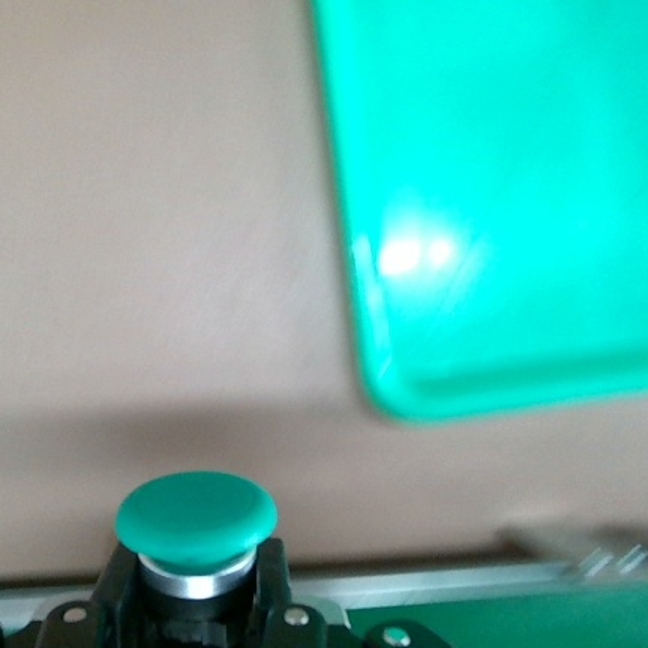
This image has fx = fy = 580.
Operator: Looking at the green-capped button, how wide is it?
Robot: Somewhere near 42 mm.
Operator: Please report the distance between the lens and the green-capped button.
Robot: The green-capped button sits about 147 mm away.
